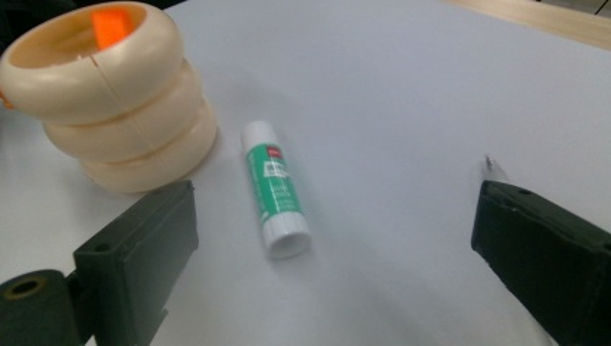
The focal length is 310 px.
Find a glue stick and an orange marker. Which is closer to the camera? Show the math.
Glue stick: at (283, 221), depth ≈ 16.7 cm
Orange marker: at (113, 29), depth ≈ 20.5 cm
Comparison: 16.7 < 20.5
Answer: glue stick
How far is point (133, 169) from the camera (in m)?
0.201
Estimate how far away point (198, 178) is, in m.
0.230
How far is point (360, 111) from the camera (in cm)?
25.1
